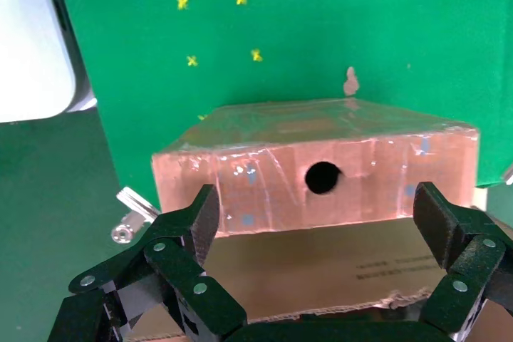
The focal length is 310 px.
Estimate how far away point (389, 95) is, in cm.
39.1
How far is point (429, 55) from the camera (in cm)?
37.8
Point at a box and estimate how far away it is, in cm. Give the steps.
Position in the image: (288, 177)
Endpoints: (155, 177), (478, 149)
Apparent size = √((478 − 155)² + (177 − 149)²) = 324 px
Real size ≈ 16.7 cm
Depth = focal length × real size / apparent size = 310 × 16.7 / 324 = 16.0 cm
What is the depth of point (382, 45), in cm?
37.2
